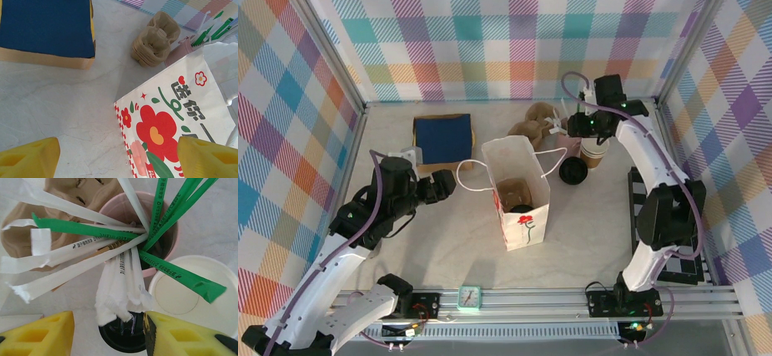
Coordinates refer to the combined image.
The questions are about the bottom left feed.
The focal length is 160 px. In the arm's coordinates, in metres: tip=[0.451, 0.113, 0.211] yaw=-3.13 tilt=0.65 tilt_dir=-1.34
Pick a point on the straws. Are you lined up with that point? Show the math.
Straws: pixel (83, 232)
Spot straight below the gripper: (108, 319)
Error right in the image ≈ -0.031 m
Error up in the image ≈ 0.072 m
Image right, in the arm's axes = (cos(yaw), sin(yaw)) = (cos(-3.13), sin(-3.13)) = (-1.000, -0.012)
Image up, in the arm's axes = (-sin(yaw), cos(yaw)) = (0.012, -1.000)
Move = error right * image right + error up * image up = -0.031 * (-1.000, -0.012) + 0.072 * (0.012, -1.000) = (0.032, -0.072) m
Target = tip + move = (0.451, 0.113) + (0.032, -0.072) = (0.483, 0.041) m
Length of the move = sqrt(0.032^2 + (-0.072)^2) = 0.079 m
Lined up (within 0.02 m)? 0.079 >= 0.02, so no
